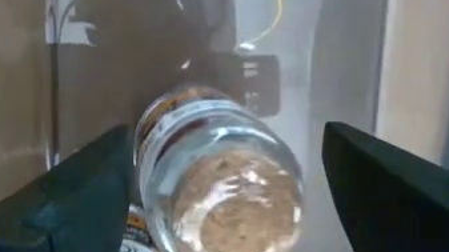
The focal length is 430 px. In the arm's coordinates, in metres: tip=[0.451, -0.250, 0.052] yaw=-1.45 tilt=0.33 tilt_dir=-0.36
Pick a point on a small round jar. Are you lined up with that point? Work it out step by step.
Small round jar: at (217, 192)
Going straight down, the gripper lands at: (227, 147)
Offset right in the image ~ -0.005 m
Offset up in the image ~ -0.006 m
Image right, in the arm's axes = (cos(yaw), sin(yaw)) = (cos(-1.45), sin(-1.45)) = (0.121, -0.993)
Image up, in the arm's axes = (-sin(yaw), cos(yaw)) = (0.993, 0.121)
Move = offset right * image right + offset up * image up = -0.005 * (0.121, -0.993) + (-0.006) * (0.993, 0.121) = (-0.007, 0.004) m
Goal = tip + move = (0.451, -0.250) + (-0.007, 0.004) = (0.444, -0.246) m
Distance to move = sqrt((-0.007)**2 + 0.004**2) = 0.008 m
Lined up (within 0.02 m)? 0.008 < 0.02, so yes
